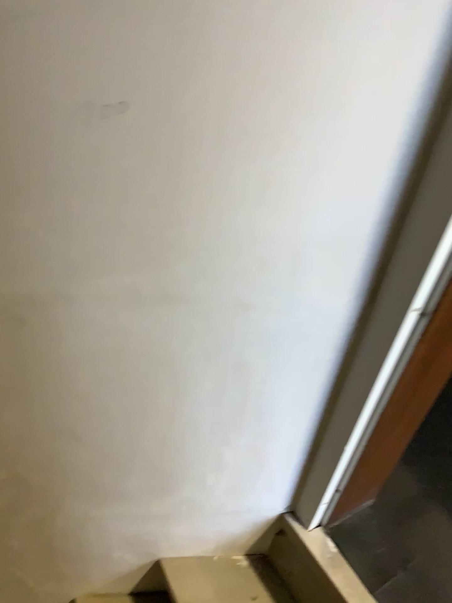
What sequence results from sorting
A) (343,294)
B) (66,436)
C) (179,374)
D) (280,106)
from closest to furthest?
(280,106)
(343,294)
(179,374)
(66,436)

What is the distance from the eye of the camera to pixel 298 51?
390mm

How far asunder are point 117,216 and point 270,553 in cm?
80

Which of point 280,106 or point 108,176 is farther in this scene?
point 108,176

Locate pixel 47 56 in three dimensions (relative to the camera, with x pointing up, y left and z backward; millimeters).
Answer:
(183, 136, -385)

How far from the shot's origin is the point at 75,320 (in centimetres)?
57

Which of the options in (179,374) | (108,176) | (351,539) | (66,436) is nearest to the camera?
(108,176)

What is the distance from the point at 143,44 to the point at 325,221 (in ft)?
0.75

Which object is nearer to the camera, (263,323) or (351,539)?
(263,323)

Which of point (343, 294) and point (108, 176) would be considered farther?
point (343, 294)

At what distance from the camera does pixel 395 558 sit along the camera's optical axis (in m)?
0.85

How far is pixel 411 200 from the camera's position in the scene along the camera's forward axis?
486mm

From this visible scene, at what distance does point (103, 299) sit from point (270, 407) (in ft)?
0.94

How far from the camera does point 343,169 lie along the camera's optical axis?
0.46m

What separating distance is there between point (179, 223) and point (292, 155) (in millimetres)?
126

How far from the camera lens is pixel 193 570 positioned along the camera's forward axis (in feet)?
3.21

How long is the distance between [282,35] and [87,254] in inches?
10.7

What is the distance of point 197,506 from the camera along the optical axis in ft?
2.85

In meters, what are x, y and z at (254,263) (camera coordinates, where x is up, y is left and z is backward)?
(0.03, -0.03, -0.53)

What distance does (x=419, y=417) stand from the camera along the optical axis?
2.35 ft

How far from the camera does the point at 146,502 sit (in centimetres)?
85

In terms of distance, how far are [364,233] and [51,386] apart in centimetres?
42

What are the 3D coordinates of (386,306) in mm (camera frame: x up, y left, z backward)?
(-13, -182, -569)
